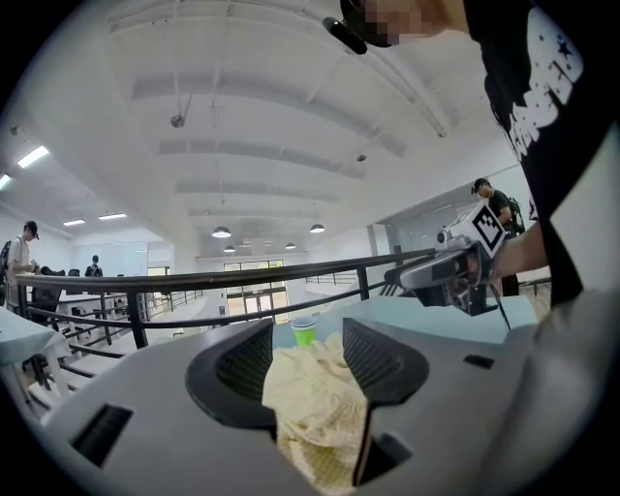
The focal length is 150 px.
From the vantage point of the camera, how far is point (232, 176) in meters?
3.670

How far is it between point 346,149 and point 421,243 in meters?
4.185

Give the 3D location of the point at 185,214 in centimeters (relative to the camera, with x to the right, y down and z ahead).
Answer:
(-448.3, -120.6, 429.5)

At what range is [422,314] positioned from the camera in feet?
1.444

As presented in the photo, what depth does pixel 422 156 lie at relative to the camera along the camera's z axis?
2.730 meters

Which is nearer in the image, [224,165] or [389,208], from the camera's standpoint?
[224,165]

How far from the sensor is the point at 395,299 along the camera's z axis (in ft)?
2.343

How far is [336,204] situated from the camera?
19.794 ft

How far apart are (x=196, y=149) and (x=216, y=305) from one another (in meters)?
6.947

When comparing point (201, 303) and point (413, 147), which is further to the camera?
point (201, 303)

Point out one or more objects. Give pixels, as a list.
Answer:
- cloth [315,408]

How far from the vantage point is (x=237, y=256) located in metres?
6.183

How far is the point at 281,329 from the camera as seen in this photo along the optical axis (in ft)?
1.803

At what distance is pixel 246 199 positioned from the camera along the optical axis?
4.701m

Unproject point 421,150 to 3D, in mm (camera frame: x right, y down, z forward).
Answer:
(2825, -2438, 2701)

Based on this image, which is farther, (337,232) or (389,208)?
(337,232)

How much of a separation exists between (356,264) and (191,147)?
3.904 metres

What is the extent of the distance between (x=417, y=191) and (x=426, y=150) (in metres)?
1.072
